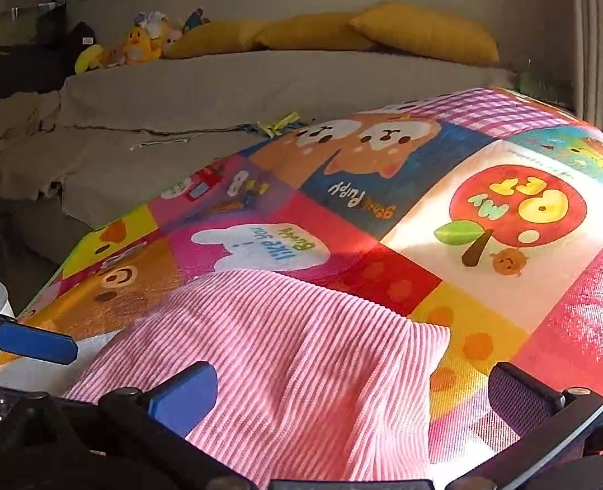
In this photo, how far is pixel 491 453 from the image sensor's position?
0.205m

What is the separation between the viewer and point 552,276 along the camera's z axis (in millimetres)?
275

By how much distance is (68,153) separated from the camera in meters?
1.285

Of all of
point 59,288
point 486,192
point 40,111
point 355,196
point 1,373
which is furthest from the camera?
point 40,111

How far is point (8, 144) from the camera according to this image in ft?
5.197

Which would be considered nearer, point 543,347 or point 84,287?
point 543,347

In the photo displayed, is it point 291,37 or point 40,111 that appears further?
point 40,111

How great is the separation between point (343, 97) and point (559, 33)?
719 millimetres

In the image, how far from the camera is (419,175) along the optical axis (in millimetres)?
450

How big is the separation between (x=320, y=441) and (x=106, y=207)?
98.4 cm

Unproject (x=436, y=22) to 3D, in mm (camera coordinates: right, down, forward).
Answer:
(350, -618, 979)

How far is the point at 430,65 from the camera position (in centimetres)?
105.1

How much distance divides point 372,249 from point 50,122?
2076 mm

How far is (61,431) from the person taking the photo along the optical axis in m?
0.069

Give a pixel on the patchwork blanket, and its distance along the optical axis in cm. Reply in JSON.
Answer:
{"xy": [543, 281], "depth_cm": 27.7}

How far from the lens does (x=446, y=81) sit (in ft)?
3.406

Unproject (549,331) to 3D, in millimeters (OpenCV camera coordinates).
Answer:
(172, 60, 249)

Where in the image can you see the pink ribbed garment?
(292,363)

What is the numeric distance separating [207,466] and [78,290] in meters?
0.403
